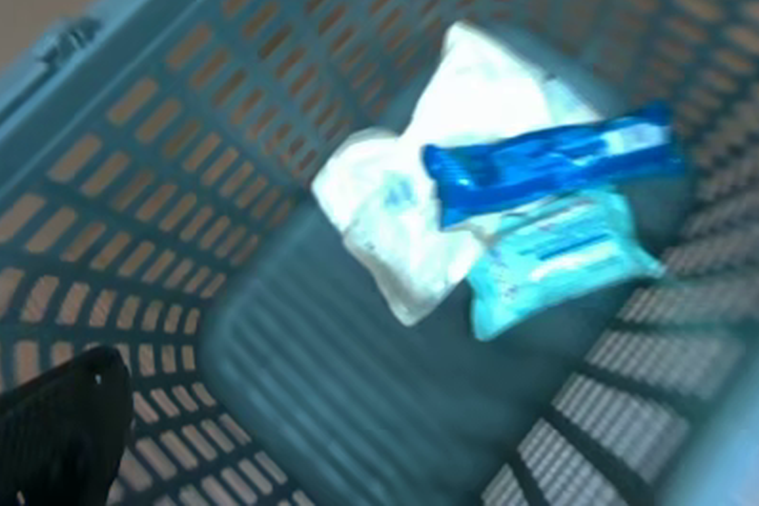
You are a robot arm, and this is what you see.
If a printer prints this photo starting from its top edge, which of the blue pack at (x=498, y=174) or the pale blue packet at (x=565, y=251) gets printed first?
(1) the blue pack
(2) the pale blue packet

(1) the blue pack

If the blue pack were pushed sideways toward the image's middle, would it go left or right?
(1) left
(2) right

(1) left

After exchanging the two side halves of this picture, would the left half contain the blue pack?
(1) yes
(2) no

(1) yes

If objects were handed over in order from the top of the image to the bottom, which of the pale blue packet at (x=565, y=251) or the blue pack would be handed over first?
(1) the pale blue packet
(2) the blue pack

(2) the blue pack

